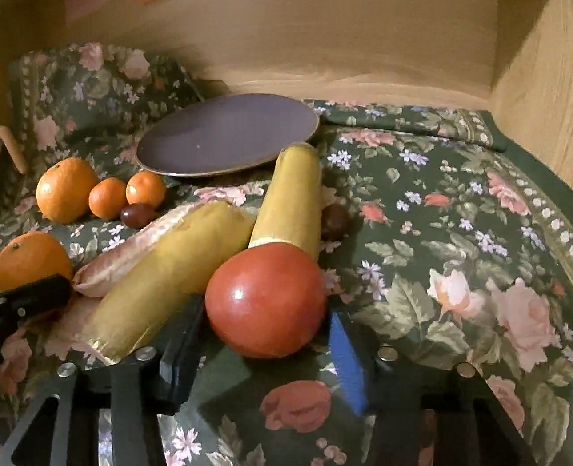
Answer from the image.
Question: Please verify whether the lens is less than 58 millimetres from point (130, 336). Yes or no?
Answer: No

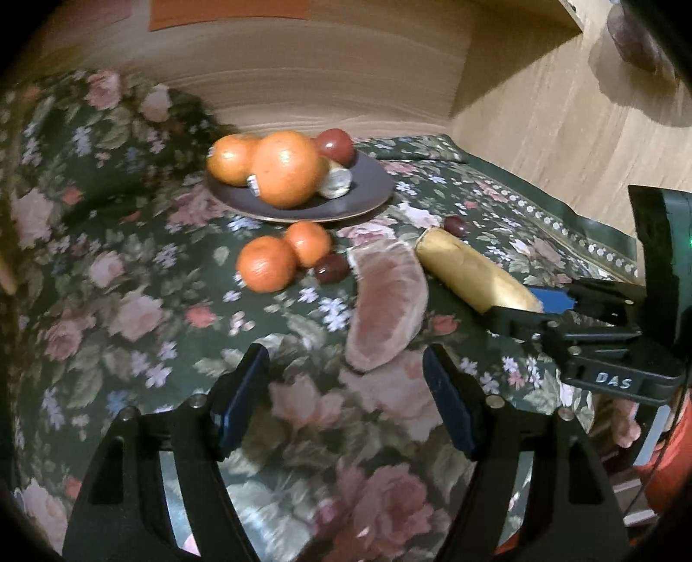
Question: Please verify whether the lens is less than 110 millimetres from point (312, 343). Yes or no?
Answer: No

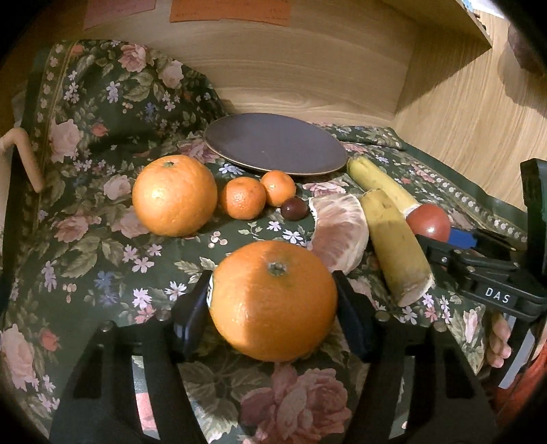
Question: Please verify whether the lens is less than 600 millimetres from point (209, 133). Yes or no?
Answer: Yes

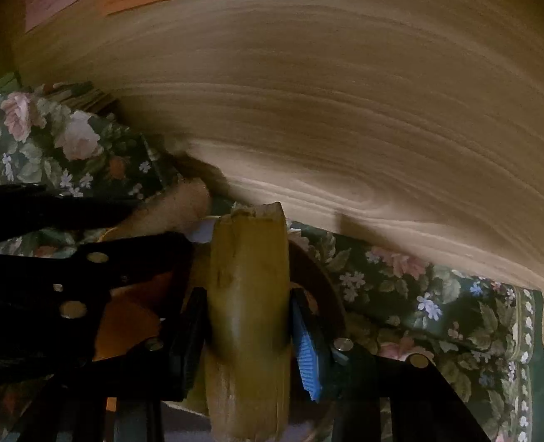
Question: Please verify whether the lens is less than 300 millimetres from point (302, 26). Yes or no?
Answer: Yes

